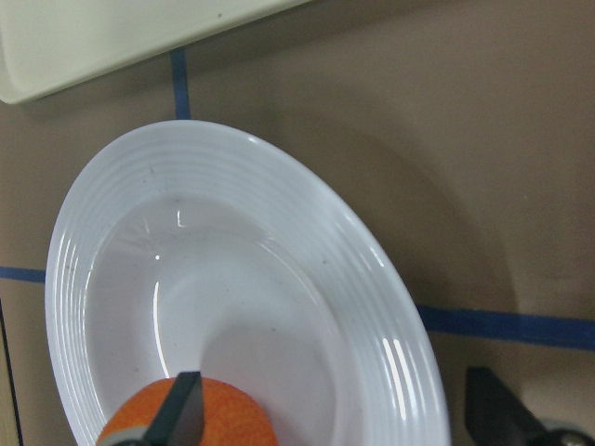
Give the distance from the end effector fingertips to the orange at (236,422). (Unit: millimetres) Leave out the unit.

45

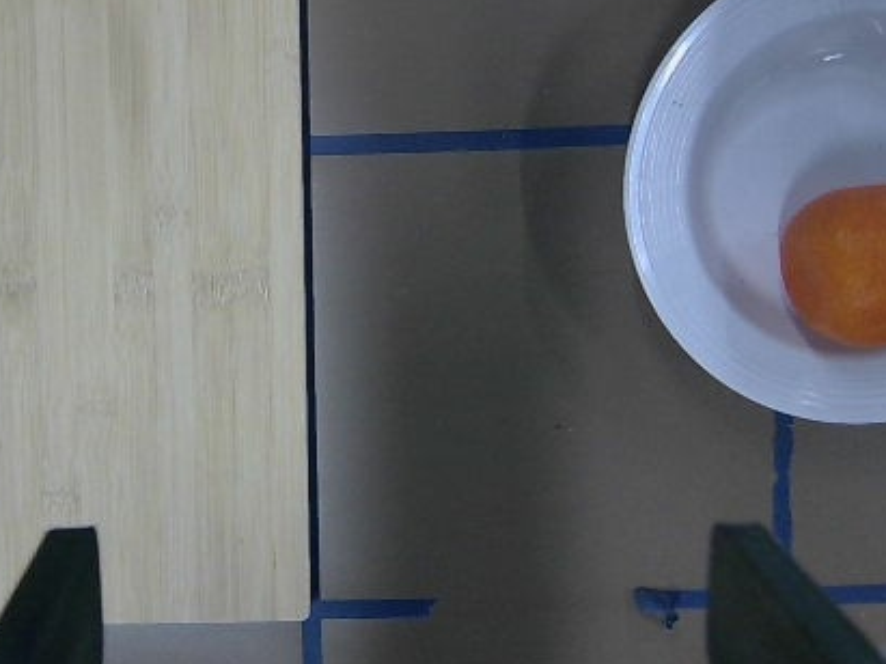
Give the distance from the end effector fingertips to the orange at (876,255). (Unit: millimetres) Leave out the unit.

355

